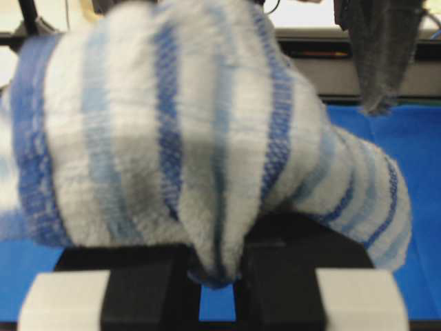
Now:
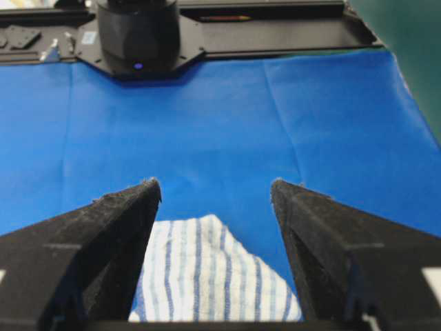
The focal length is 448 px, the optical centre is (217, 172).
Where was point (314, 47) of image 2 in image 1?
[427, 95]
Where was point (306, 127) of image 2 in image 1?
[425, 197]
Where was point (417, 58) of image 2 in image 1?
out of view
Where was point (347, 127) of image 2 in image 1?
out of view
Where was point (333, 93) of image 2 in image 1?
out of view
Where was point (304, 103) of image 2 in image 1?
[419, 164]
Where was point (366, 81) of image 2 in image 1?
out of view
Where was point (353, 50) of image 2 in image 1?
out of view
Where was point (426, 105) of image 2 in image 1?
out of view
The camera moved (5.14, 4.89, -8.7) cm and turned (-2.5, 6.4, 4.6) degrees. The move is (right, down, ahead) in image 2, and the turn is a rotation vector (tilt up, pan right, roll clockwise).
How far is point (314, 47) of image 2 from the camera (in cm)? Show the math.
In image 1: (427, 95)
Lens distortion: small
With the camera's turn undone = (427, 95) rotated by (2.5, -6.4, -4.6) degrees = (363, 64)
Parallax in x = 363 − 314 = 49 px
Pixels from centre = 363 − 217 = 146 px
Depth = (focal length × move right − pixels from centre × move ahead) ÷ parallax = (448 × 5.14 − 146 × (-8.7)) ÷ 49 = (2302.72 − (-1270.2)) ÷ 49 = 3572.92 ÷ 49 = 72.9 cm
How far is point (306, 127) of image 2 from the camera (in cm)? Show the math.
In image 1: (425, 197)
Lens distortion: small
With the camera's turn undone = (425, 197) rotated by (2.5, -6.4, -4.6) degrees = (367, 163)
Parallax in x = 367 − 306 = 61 px
Pixels from centre = 367 − 217 = 150 px
Depth = (focal length × move right − pixels from centre × move ahead) ÷ parallax = (448 × 5.14 − 150 × (-8.7)) ÷ 61 = (2302.72 − (-1305)) ÷ 61 = 3607.72 ÷ 61 = 59.1 cm
